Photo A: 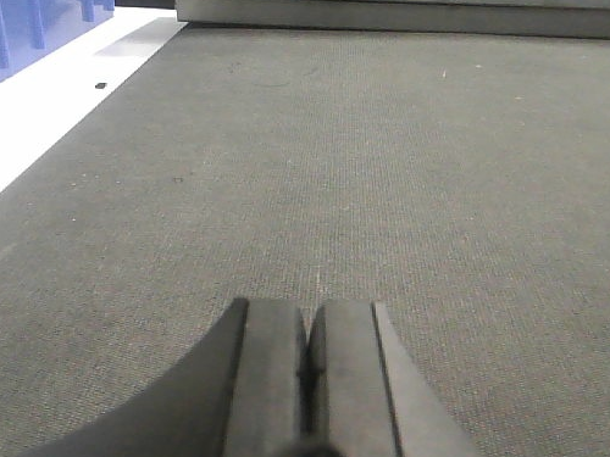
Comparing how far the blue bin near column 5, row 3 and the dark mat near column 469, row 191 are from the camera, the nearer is the dark mat.
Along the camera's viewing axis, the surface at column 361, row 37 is 91 cm out.
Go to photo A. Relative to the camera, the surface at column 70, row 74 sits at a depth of 79 cm.
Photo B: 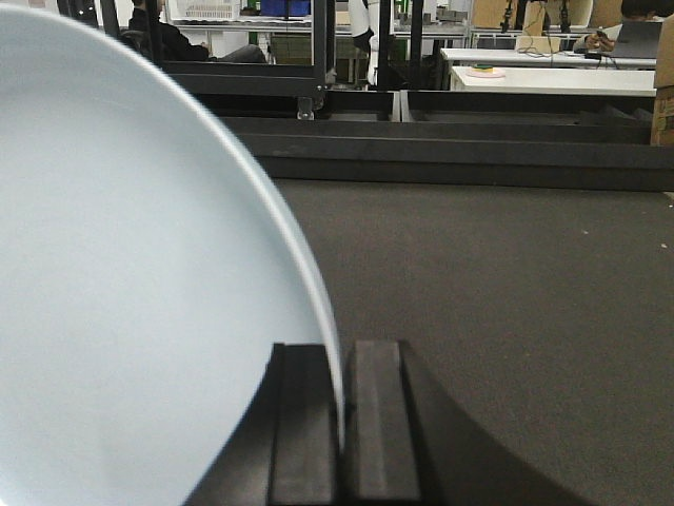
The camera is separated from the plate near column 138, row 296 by 17 cm.
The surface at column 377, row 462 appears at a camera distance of 8 cm.
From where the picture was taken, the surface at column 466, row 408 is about 45 cm away.
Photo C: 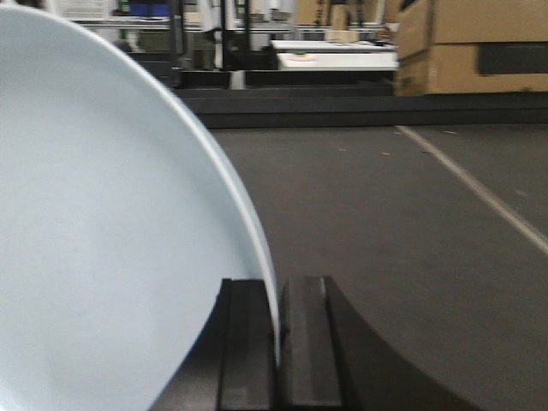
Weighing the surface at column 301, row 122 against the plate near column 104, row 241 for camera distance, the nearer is the plate near column 104, row 241.
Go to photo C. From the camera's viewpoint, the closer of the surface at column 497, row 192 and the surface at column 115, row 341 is the surface at column 115, row 341.
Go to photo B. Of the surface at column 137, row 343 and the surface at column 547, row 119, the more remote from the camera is the surface at column 547, row 119.
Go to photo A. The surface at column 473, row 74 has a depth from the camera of 74 cm.
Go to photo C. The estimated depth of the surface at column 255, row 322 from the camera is 9 cm.
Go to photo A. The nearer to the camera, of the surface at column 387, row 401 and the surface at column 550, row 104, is the surface at column 387, row 401.
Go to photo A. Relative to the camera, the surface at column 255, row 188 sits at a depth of 47 cm.
